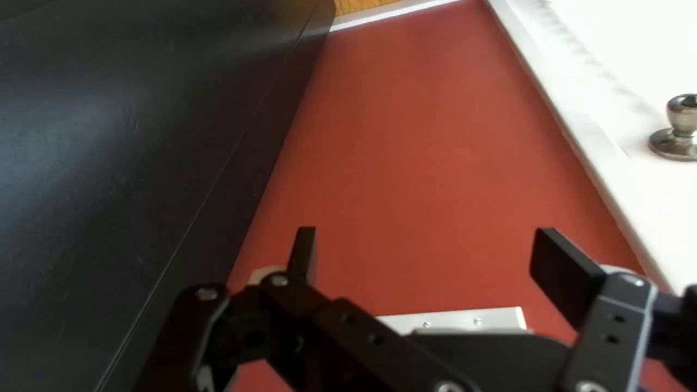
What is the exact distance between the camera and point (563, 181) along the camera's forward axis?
0.469 m

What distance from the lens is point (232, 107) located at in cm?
51.8

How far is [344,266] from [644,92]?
18.92 inches

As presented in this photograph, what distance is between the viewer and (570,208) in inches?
17.09

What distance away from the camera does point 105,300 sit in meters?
0.287

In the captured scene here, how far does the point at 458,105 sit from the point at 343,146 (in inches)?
7.95

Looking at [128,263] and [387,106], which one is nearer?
[128,263]

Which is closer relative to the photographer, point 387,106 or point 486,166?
point 486,166

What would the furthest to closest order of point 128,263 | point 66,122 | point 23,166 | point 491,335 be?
point 128,263
point 66,122
point 23,166
point 491,335

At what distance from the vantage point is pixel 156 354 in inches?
3.39

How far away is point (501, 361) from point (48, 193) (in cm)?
28.3

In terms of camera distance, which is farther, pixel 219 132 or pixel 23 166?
pixel 219 132

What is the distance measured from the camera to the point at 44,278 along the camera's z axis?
0.245m

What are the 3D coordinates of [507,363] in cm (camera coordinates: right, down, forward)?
(3.4, 3.6, 8.6)

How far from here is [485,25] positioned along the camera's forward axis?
0.911 meters

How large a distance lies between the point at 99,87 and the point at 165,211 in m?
0.115

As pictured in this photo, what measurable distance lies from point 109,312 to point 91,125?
0.450ft

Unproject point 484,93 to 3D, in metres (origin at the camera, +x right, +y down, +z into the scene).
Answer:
(0.227, -0.175, 0.671)

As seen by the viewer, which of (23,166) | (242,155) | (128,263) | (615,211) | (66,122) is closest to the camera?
(23,166)

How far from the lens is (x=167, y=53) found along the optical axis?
0.397 meters

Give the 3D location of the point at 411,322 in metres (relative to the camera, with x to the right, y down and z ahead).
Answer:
(0.057, 0.114, 0.366)

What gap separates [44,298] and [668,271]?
47.0cm

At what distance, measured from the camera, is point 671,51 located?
0.619 m
